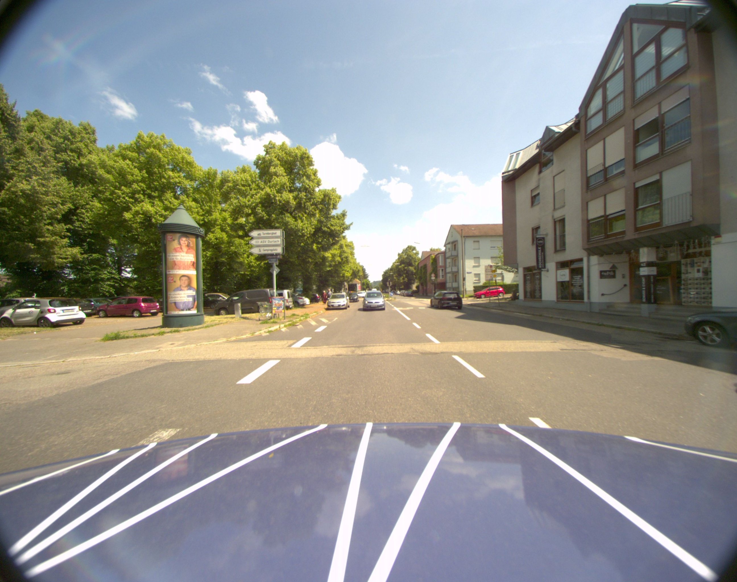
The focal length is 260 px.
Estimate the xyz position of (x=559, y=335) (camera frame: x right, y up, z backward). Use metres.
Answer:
(7.11, -1.56, -9.73)

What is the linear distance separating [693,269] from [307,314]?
61.0ft

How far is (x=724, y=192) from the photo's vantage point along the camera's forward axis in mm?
8944

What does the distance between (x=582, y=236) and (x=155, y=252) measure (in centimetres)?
3362

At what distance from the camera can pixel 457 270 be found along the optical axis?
45.0 metres

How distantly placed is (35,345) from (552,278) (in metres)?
26.0

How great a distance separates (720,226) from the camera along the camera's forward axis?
9.04 meters

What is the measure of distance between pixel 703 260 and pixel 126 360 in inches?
769

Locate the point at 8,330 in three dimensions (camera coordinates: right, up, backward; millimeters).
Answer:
(-17140, -1735, -12279)

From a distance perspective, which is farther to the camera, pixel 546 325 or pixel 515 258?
pixel 515 258

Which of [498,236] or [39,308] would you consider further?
[498,236]

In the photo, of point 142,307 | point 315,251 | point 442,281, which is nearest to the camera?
point 142,307

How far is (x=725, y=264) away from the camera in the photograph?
895 cm

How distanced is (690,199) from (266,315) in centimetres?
2050

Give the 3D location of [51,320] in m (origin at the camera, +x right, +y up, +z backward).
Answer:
(-16.04, -1.36, -13.04)

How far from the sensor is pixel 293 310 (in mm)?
21465

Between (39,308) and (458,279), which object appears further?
(458,279)

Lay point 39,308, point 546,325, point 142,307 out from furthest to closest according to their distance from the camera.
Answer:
point 142,307 > point 39,308 > point 546,325

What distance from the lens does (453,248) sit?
47605 mm

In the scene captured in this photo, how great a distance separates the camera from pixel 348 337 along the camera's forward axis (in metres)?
9.40

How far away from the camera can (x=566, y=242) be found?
16.7m

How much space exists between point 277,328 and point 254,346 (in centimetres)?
322

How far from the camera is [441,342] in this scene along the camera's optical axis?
8635 mm
